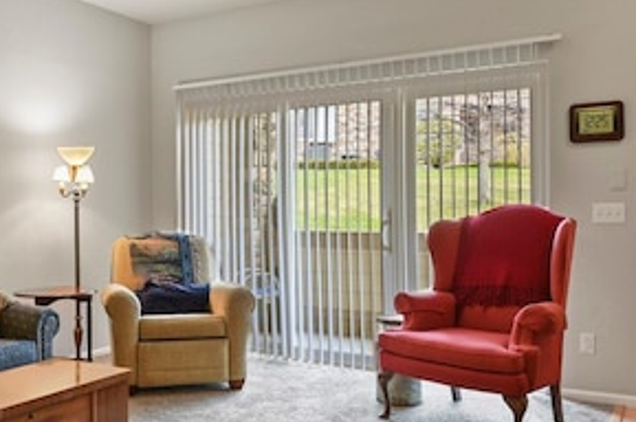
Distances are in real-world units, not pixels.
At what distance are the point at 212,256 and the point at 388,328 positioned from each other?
159cm

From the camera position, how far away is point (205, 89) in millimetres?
5385

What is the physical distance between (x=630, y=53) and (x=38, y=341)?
11.7ft

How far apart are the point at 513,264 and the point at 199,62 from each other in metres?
2.87

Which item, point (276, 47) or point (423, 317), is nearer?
point (423, 317)

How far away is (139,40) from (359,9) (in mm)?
1827

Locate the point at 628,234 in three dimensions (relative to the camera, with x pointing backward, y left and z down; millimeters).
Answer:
(-4212, -1670, 127)

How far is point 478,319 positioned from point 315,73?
207 centimetres

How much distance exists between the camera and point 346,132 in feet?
16.1

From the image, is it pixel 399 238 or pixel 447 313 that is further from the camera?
pixel 399 238

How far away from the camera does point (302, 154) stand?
16.5 feet

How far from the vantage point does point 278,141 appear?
5.10m

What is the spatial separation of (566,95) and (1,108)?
344 centimetres

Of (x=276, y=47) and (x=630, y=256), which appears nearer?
(x=630, y=256)

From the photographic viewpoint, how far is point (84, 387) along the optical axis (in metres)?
2.62

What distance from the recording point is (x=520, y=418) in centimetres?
330

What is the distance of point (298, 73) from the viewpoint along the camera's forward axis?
198 inches

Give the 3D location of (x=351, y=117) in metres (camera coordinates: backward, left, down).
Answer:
(-4.89, -0.20, -0.64)

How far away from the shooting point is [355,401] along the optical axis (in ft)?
13.3

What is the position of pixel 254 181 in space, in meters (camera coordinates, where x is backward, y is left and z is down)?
(-5.18, 0.49, -0.22)

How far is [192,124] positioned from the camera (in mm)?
5448
